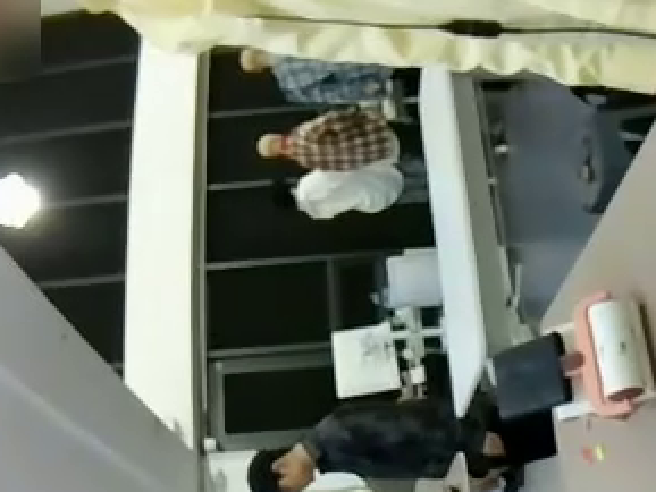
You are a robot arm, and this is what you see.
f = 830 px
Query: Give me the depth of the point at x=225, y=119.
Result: 7.60 metres
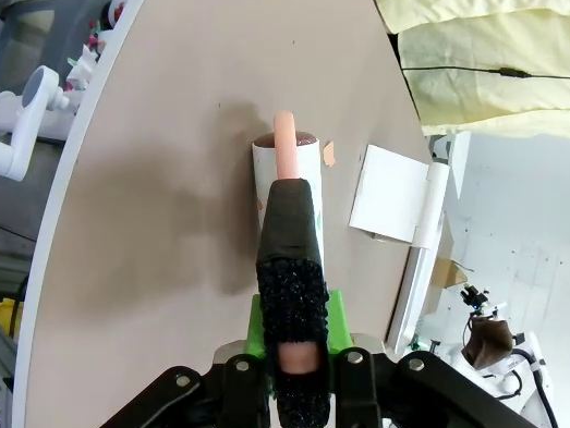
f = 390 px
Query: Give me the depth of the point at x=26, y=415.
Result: 0.14 metres
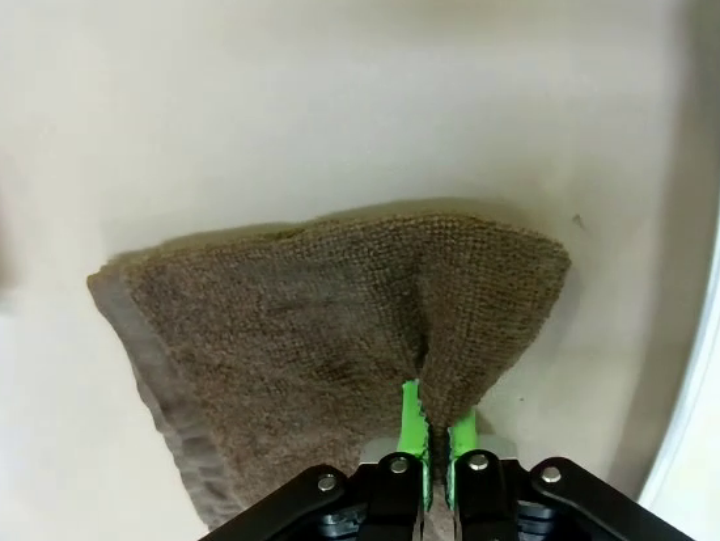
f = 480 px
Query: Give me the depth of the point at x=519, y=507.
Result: 0.09 metres
